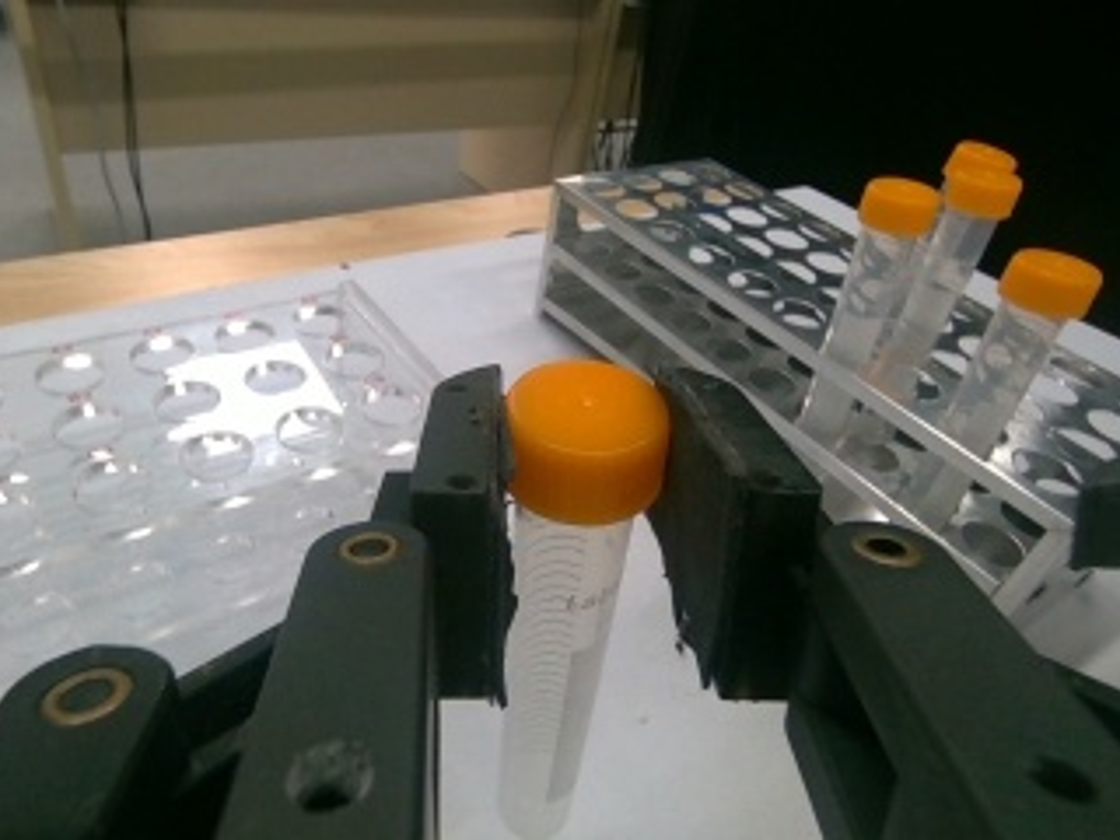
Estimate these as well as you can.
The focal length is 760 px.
Q: Assuming x increases rightward, does the cap at (x=901, y=201) have a larger x-coordinate than the image's centre pixel?
A: Yes.
Q: In a depth map where nearer surfaces are rendered brighter, which of the orange-capped tube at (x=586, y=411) or the cap at (x=901, y=201) would appear darker?
A: The cap.
Q: If I put my fingers on the right side of the orange-capped tube, from the camera's view, are they between the orange-capped tube and the cap at (x=901, y=201)?
A: Yes.
Q: Sliding a ruler held flat across the picture from its bottom edge upward, which of the cap at (x=901, y=201) or the orange-capped tube does the ruler reach first?
A: The orange-capped tube.
